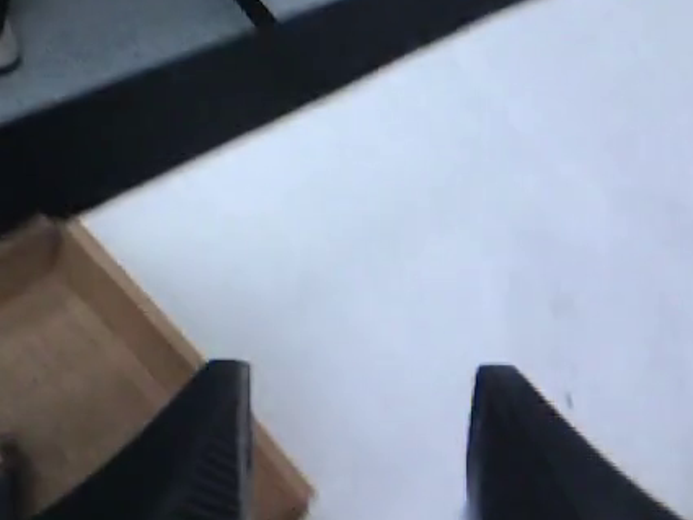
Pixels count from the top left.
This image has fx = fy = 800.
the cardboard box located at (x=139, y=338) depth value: 12.7 inches
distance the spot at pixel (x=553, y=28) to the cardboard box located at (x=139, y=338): 12.7 inches
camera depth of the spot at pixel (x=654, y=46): 20.1 inches
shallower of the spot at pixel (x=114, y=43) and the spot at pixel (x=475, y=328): The spot at pixel (x=475, y=328)
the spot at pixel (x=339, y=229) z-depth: 15.5 inches
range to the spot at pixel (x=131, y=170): 14.9 inches
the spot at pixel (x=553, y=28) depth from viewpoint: 19.5 inches
